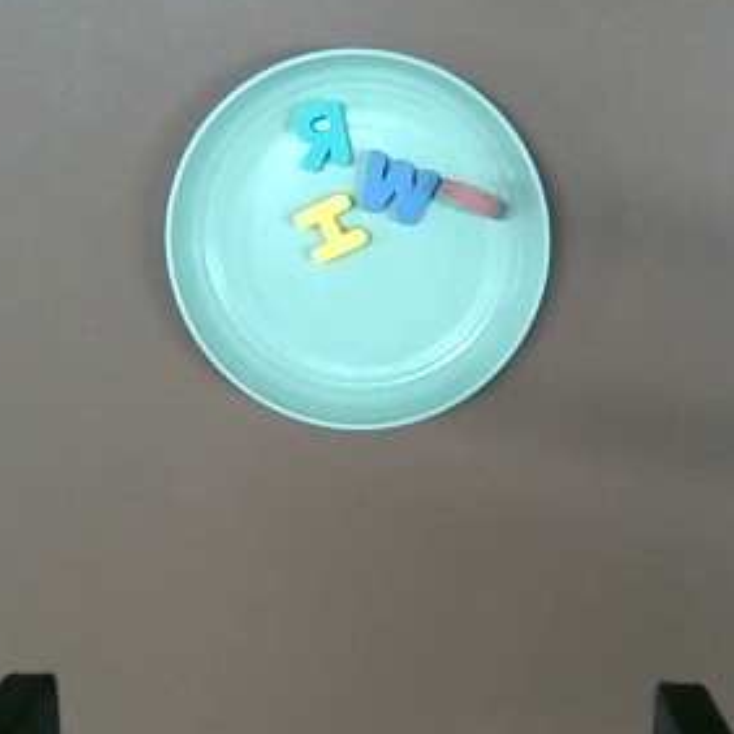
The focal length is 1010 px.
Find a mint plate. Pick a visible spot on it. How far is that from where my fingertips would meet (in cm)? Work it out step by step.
Where the fingertips would meet: at (358, 733), depth ≈ 16.4 cm
Mint plate: at (363, 357), depth ≈ 55.8 cm
Forward = object depth - fingertip depth = 55.8 - 16.4 = 39.4 cm
Right of the fingertips ≈ -2.2 cm
Down from the fingertips ≈ -5.9 cm
Straight-line distance = sqrt(forward^2 + right^2 + down^2) = sqrt(39.4^2 + (-2.2)^2 + (-5.9)^2) = 39.9 cm
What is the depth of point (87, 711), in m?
0.62
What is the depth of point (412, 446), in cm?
58.0
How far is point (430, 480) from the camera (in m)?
0.59
